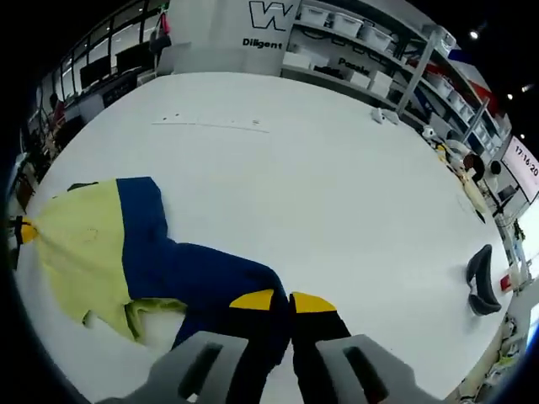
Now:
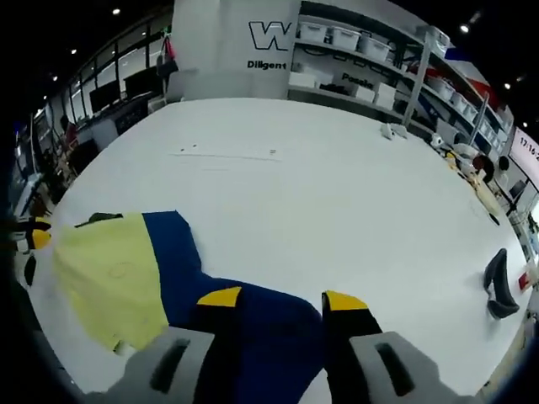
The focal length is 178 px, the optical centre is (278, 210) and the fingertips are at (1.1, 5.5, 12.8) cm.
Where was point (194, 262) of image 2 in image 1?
[161, 226]
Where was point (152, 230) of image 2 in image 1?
[123, 194]
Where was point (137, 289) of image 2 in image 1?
[102, 253]
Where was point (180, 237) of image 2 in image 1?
[150, 202]
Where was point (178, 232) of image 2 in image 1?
[149, 197]
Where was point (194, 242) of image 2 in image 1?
[163, 207]
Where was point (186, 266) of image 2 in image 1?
[152, 230]
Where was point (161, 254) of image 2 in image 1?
[129, 218]
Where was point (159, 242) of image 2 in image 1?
[129, 207]
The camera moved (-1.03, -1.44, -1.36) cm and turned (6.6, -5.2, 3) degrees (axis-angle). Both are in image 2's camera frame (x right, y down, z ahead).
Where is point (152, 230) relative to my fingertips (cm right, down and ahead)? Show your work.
Same point in image 1: (123, 194)
Lens distortion: too large to triangulate
Depth by eye ≈ 20.3 cm
Right of the camera ≈ -17.8 cm
Down from the camera ≈ 2.7 cm
From the fingertips = (right, down, depth) - fingertips = (-17.8, 2.7, 20.3) - (1.1, 5.5, 12.8) = (-18.9, -2.8, 7.5) cm
Is that point where the fingertips would close? no
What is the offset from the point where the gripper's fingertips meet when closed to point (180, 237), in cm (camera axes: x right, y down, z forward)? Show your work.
Same point in image 1: (150, 202)
Lens distortion: too large to triangulate
Depth by eye ≈ 20.1 cm
Right of the camera ≈ -12.5 cm
Down from the camera ≈ 3.5 cm
From the fingertips = (right, down, depth) - fingertips = (-12.5, 3.5, 20.1) - (1.1, 5.5, 12.8) = (-13.6, -2.0, 7.3) cm
Is that point where the fingertips would close? no
